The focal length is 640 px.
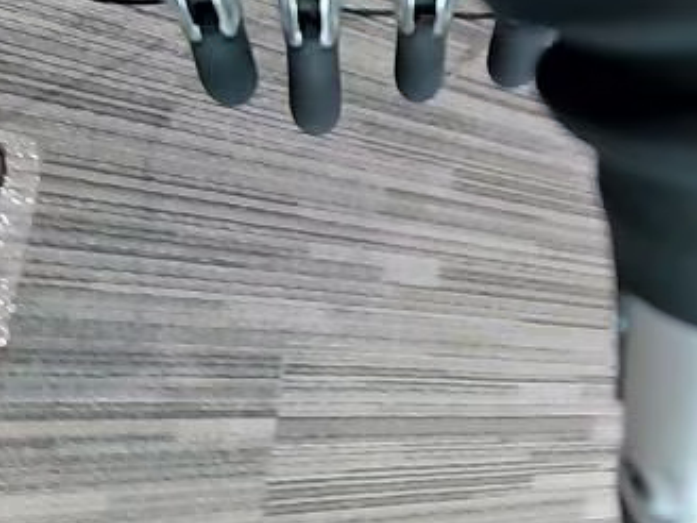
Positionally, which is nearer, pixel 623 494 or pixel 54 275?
pixel 623 494

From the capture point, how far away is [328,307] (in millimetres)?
706

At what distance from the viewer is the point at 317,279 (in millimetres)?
696

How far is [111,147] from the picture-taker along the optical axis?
59.4cm

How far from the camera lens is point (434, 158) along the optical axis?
75.1 centimetres

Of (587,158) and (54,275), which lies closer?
(54,275)

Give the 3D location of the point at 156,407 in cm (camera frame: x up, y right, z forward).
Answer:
(-13.6, -18.1, 63.3)

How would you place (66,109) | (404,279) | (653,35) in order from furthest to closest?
(404,279), (66,109), (653,35)

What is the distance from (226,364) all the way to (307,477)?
0.158 meters

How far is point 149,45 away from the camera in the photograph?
1.954ft

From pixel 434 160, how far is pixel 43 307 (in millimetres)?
433

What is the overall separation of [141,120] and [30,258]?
0.506ft

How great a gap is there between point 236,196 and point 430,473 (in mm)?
404

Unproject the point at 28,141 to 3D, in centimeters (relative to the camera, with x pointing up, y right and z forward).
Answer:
(10.4, -27.3, 56.7)

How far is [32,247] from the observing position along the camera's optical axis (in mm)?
575

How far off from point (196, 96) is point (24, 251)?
0.206 m

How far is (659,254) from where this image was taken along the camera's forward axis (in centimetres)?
7.1

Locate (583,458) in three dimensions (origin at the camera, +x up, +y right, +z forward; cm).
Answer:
(-27.1, 32.7, 89.9)

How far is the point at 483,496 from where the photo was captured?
82.3 centimetres

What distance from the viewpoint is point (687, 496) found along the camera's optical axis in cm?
9.8

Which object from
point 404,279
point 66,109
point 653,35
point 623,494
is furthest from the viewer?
point 404,279

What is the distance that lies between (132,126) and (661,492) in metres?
0.580

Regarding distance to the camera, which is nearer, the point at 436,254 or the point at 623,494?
the point at 623,494
